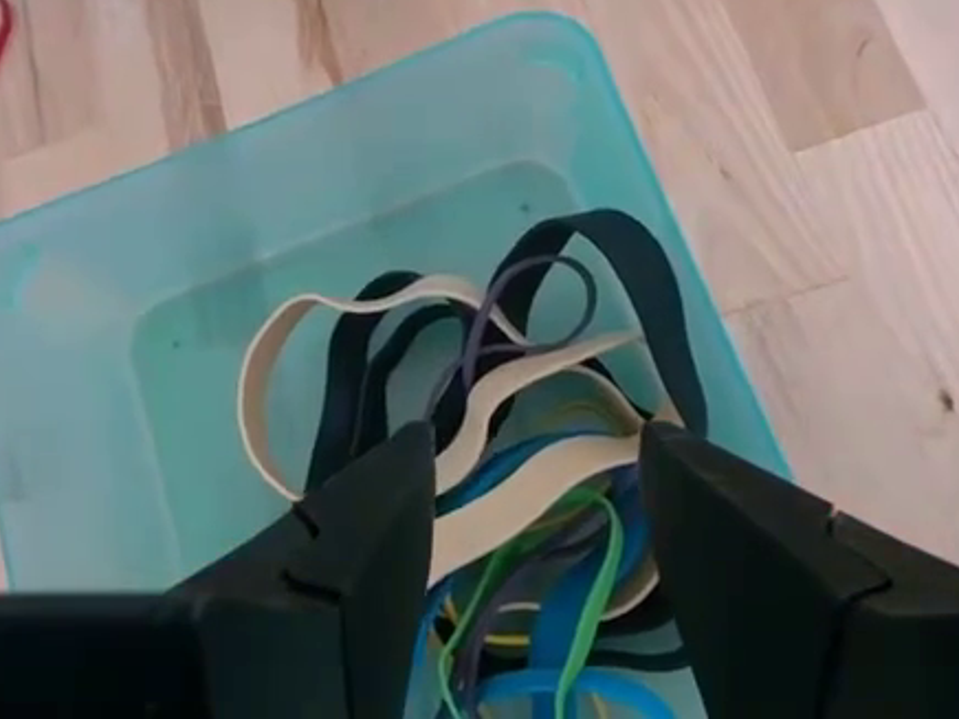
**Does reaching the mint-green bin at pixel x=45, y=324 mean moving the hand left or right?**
Left.

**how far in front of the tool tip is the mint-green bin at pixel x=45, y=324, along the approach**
5.7 inches.

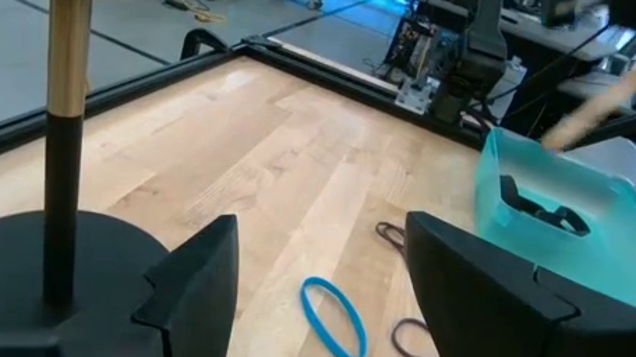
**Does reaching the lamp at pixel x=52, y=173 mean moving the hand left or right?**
Left.

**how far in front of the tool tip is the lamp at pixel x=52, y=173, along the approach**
3.8 inches.

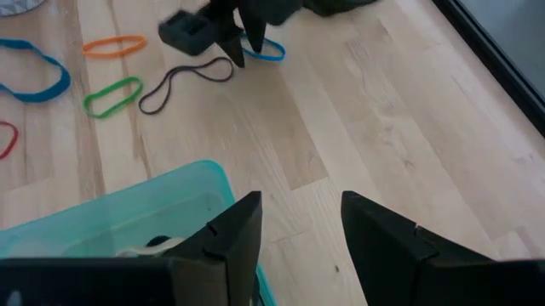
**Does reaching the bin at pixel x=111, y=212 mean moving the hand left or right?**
Left.

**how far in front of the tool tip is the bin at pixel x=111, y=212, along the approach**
4.9 inches.

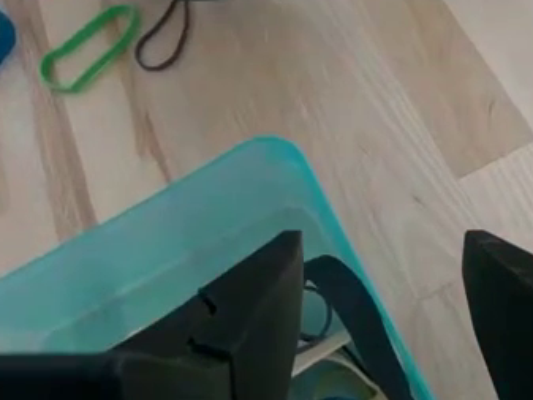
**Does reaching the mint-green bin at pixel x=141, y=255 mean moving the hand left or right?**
Left.

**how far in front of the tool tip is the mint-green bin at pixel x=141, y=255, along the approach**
5.6 inches.

